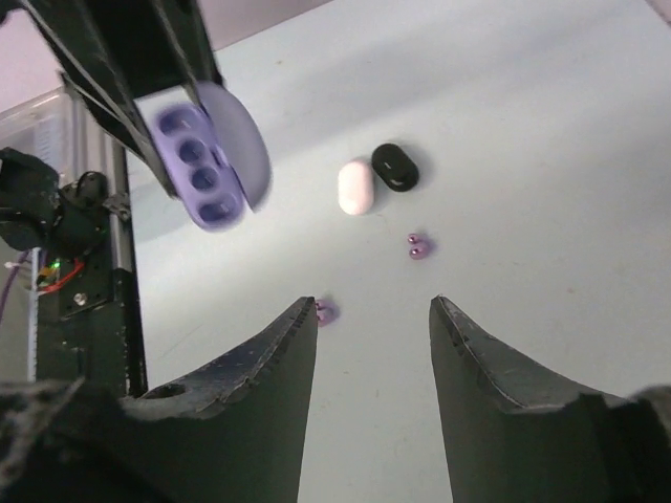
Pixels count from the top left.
**Which is closest to the camera between the surface at (30, 278) and the surface at (585, 113)?**
the surface at (585, 113)

**Note to self: check how much farther the surface at (476, 75) is from the camera than the surface at (252, 190). I need it in millimetres. Roughly is fine.**
337mm

**Pick the farther one: the surface at (527, 397) or the surface at (592, 483).**
the surface at (527, 397)

**i need the depth for the surface at (212, 156)
I need it in millimetres. Roughly is fine.**
220mm

**Measure the straight-line distance from the surface at (476, 75) to the surface at (527, 397). I need it in millimetres. Roughly is fine.**
555mm

**How far are the surface at (30, 278) and the surface at (252, 190) from each other? I need it in millimetres. Roughly is fine.**
554mm

